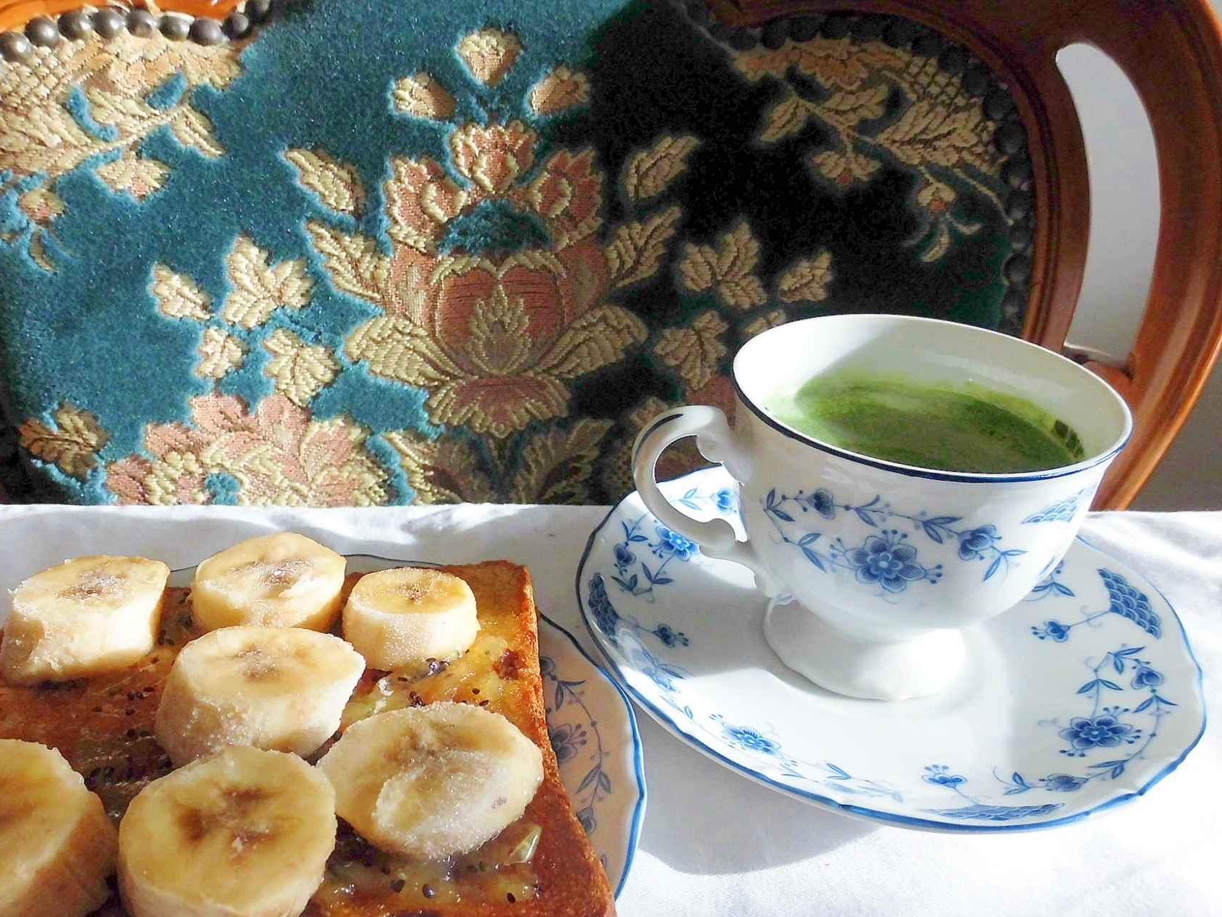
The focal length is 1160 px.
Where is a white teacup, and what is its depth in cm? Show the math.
Location: (887, 517)
Opposite edges: (667, 526), (1120, 448)
Span in pixels = √((1120 - 667)² + (526 - 448)²) = 460 px
Physical span ≈ 10.0 cm
Depth = focal length × physical span / span in pixels = 1160 × 10.0 / 460 = 25.2 cm
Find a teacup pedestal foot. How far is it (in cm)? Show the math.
Location: (861, 657)
Opposite edges: (764, 637), (956, 675)
Span in pixels = √((956 - 764)² + (675 - 637)²) = 196 px
Physical span ≈ 4.4 cm
Depth = focal length × physical span / span in pixels = 1160 × 4.4 / 196 = 26.0 cm
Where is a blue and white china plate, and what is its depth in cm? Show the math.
Location: (904, 757)
Opposite edges: (590, 628), (1197, 736)
Span in pixels = √((1197 - 590)² + (736 - 628)²) = 617 px
Physical span ≈ 13.6 cm
Depth = focal length × physical span / span in pixels = 1160 × 13.6 / 617 = 25.6 cm
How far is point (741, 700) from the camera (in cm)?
25.8
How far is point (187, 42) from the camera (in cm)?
32.7
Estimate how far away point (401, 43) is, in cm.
32.9
